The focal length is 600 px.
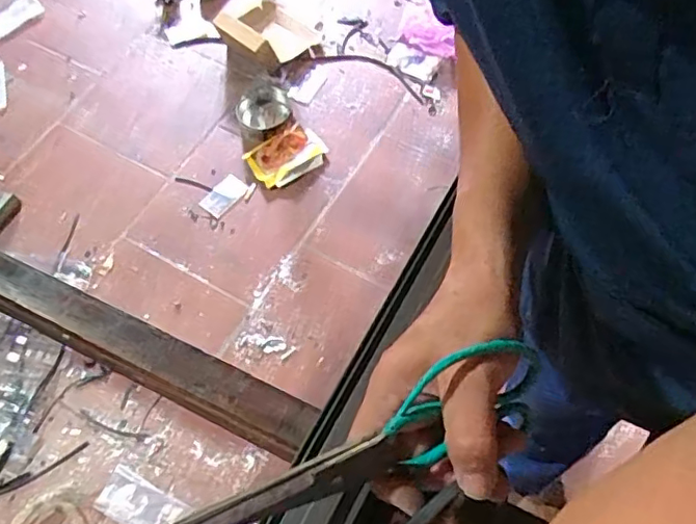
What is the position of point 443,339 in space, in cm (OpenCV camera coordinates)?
(5.0, 4.1, 31.8)

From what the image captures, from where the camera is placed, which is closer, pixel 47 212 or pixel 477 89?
pixel 477 89

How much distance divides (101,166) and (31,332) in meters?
0.506

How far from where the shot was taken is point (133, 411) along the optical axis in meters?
1.255

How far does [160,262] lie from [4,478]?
55.3 cm

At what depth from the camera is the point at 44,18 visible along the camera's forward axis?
6.101ft

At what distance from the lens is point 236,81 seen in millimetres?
1702

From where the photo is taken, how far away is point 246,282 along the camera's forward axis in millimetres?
1406

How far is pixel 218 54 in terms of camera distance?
1769mm

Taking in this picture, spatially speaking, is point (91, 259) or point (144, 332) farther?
point (91, 259)

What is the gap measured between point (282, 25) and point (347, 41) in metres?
0.201

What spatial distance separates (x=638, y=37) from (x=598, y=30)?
0.018m

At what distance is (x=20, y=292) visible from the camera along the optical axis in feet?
1.545

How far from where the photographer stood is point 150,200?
1.537 metres

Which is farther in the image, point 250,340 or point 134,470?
point 250,340

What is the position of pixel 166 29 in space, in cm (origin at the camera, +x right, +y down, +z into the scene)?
(-55.4, -70.8, 182.5)

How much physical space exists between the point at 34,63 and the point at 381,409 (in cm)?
184.2

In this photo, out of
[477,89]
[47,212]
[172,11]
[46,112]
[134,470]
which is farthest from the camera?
[172,11]

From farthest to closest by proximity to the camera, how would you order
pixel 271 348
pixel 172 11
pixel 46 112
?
pixel 172 11 > pixel 46 112 > pixel 271 348

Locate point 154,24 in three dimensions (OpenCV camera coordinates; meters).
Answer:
(-0.596, -0.729, 1.837)

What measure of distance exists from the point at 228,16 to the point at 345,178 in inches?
23.50

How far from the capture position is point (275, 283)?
4.617 ft

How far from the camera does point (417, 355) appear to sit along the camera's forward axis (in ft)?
1.056
